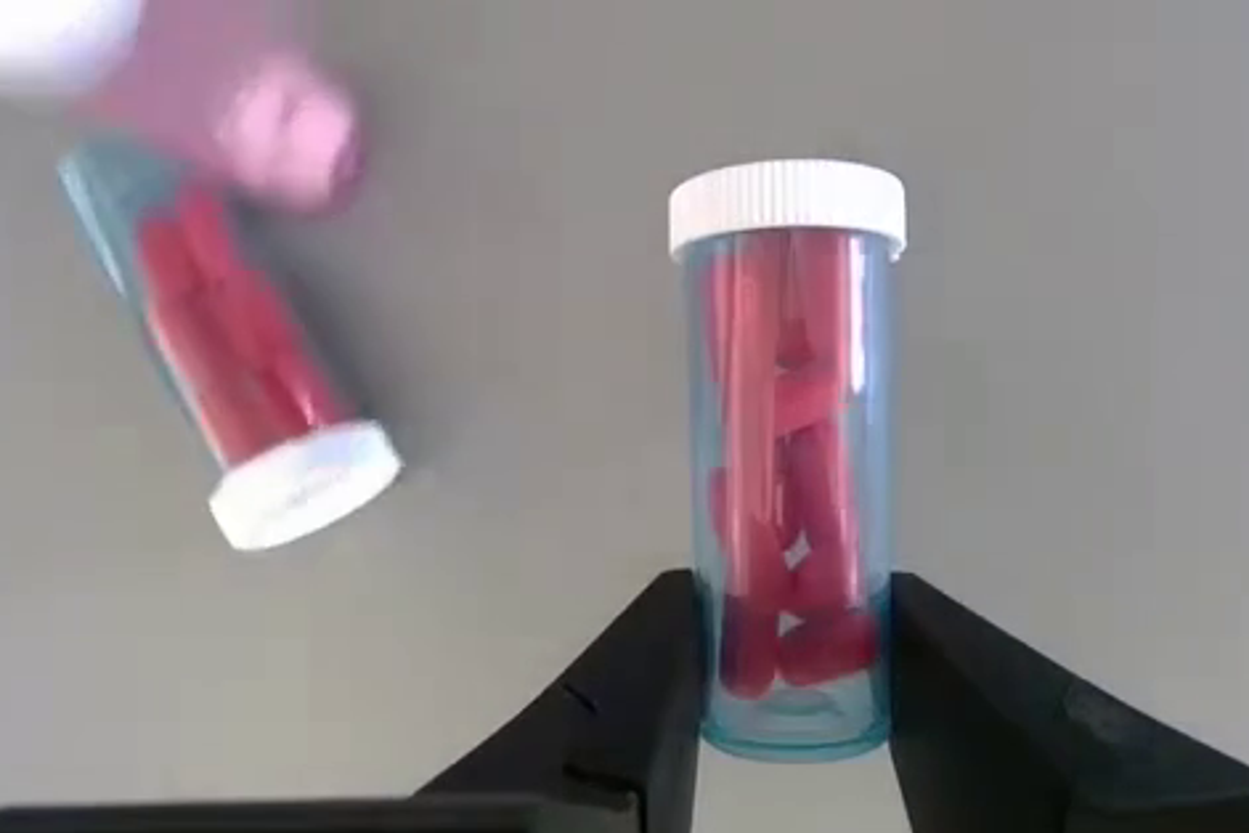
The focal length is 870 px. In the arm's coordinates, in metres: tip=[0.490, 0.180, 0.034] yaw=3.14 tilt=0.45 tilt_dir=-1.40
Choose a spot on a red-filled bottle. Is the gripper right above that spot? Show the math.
Red-filled bottle: at (786, 454)
Where the gripper would land: (811, 619)
Gap right in the picture ≈ -0.003 m
Gap up in the picture ≈ 0.019 m
Picture right, in the arm's axes = (cos(yaw), sin(yaw)) = (cos(3.14), sin(3.14)) = (-1.000, 0.002)
Picture up, in the arm's axes = (-sin(yaw), cos(yaw)) = (-0.002, -1.000)
Move = gap right × picture right + gap up × picture up = -0.003 × (-1.000, 0.002) + 0.019 × (-0.002, -1.000) = (0.003, -0.019) m
New position = tip + move = (0.490, 0.180) + (0.003, -0.019) = (0.493, 0.161) m
Length of the move = √(0.003² + (-0.019)²) = 0.019 m
Lined up (within 0.02 m)? 0.019 < 0.02, so yes
